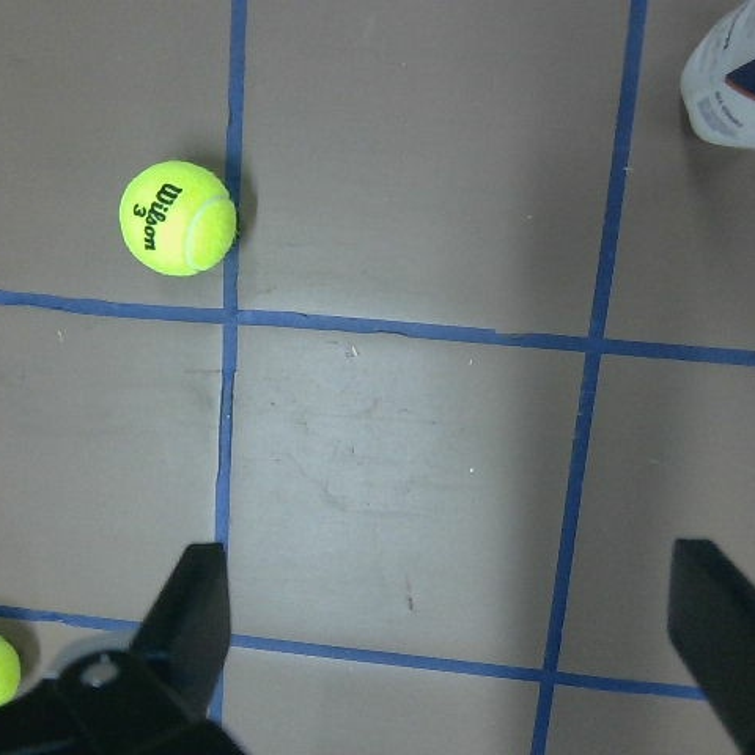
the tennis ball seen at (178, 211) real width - 6.5 centimeters.
